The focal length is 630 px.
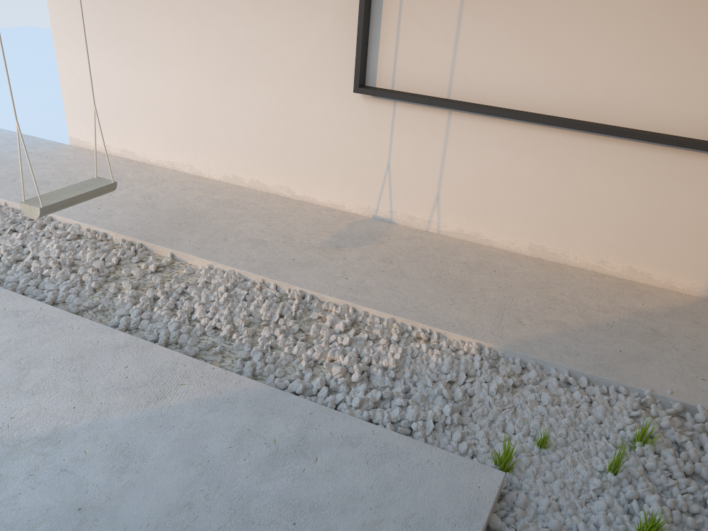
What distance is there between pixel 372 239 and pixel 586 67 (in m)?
1.41

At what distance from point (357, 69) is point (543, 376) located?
200cm

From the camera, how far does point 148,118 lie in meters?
4.55

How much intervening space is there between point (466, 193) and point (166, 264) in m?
1.73

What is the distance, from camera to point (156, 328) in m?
2.74

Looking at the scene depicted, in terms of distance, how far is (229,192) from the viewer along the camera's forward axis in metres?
4.27

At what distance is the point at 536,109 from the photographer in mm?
3356

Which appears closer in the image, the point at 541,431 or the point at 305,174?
the point at 541,431

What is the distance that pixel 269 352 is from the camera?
2.64m

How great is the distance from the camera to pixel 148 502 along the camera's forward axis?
68.0 inches

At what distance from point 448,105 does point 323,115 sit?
33.2 inches

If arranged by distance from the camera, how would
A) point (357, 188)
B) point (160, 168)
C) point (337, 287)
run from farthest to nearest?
point (160, 168), point (357, 188), point (337, 287)

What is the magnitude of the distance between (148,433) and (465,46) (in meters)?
2.52

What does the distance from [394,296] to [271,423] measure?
118cm

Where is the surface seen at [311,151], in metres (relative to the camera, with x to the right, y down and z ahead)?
(-0.27, -0.72, 4.06)

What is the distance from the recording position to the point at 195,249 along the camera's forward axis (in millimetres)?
3419

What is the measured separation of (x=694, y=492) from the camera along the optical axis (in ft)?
6.54

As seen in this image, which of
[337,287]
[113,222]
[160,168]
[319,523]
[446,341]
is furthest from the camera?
[160,168]

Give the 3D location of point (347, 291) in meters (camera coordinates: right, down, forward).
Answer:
(-0.03, 0.13, 3.10)

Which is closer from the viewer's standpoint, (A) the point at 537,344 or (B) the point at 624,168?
(A) the point at 537,344

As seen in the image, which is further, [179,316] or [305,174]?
[305,174]

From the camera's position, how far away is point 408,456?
6.47 ft

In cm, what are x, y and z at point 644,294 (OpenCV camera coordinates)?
(153, 15, 331)
